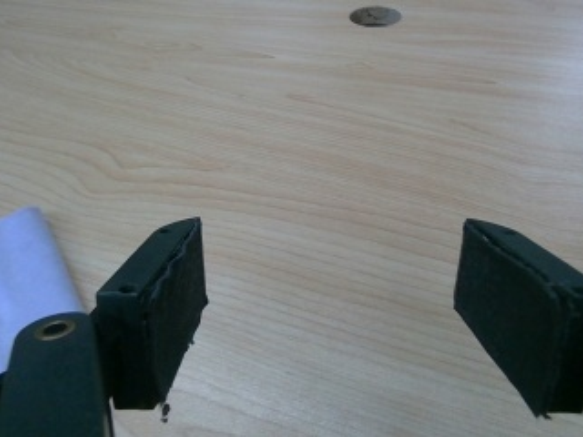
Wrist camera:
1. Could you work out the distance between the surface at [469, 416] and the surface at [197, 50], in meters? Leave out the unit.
0.342
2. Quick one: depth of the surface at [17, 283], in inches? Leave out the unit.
7.3
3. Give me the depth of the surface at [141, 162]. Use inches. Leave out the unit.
9.9
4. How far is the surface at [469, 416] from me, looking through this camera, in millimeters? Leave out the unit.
140
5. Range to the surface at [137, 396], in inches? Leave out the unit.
2.8
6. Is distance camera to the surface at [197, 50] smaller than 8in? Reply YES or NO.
NO
